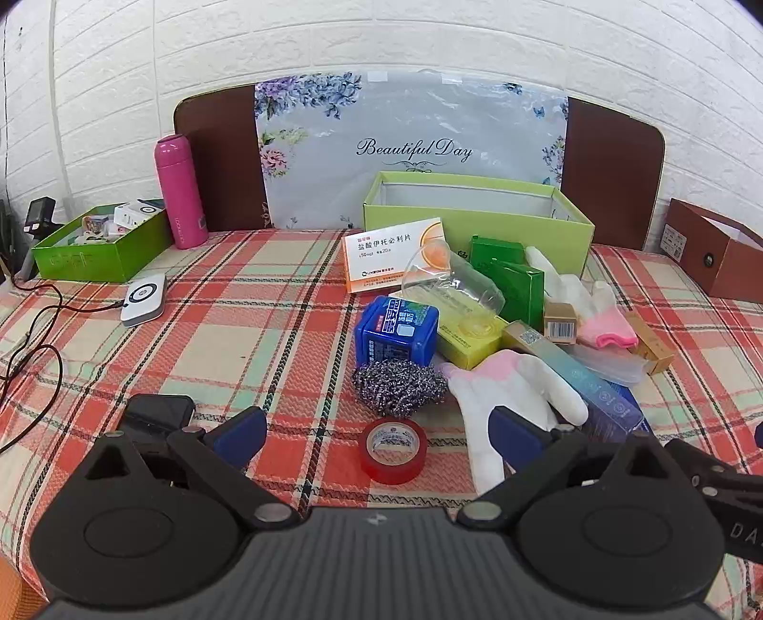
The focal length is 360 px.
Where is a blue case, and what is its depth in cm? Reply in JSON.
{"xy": [393, 328], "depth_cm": 27.1}
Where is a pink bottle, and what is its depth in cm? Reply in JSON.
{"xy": [173, 158], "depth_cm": 44.4}
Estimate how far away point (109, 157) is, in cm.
51.6
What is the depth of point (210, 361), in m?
0.315
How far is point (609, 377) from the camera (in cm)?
26.3
